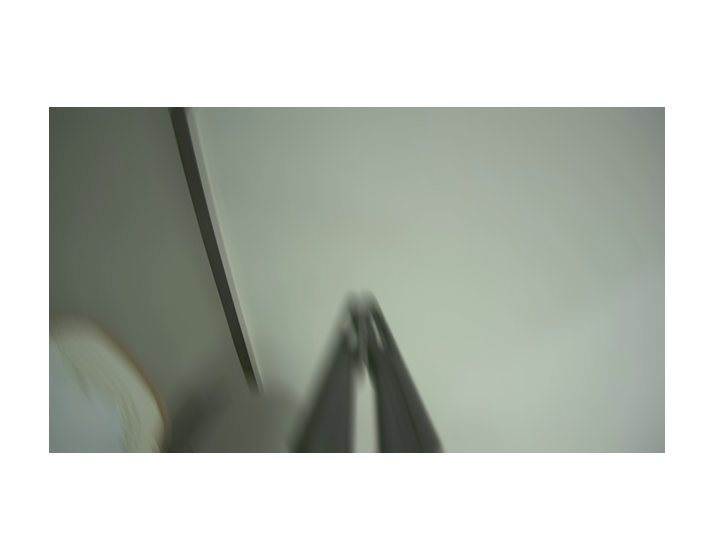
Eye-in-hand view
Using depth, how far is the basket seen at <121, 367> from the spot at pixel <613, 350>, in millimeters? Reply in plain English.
Straight line: 1435 mm.
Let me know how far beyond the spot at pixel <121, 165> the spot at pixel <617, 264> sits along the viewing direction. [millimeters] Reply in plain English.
By about 233 mm.
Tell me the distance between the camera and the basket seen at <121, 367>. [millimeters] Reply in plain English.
About 354 mm from the camera.
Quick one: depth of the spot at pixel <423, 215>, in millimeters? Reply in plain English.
663 mm or so.
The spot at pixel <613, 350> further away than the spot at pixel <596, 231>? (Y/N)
Y
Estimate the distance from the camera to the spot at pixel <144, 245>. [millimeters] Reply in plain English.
About 519 mm from the camera.
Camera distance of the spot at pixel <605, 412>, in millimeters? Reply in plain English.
I'd say 1014 mm.
